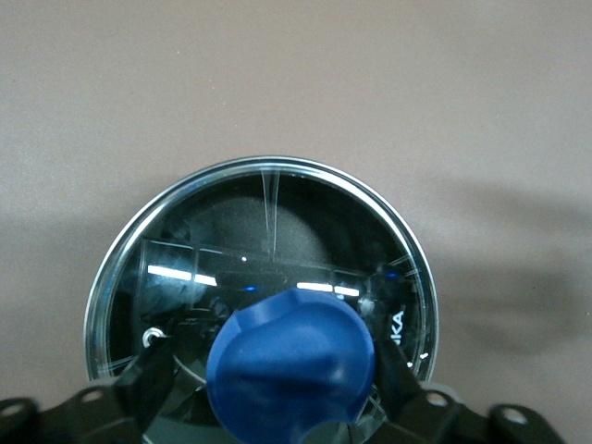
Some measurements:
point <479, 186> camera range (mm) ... 291
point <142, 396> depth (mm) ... 122
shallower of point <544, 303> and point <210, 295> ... point <210, 295>
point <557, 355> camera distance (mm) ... 306
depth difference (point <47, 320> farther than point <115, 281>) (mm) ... 69
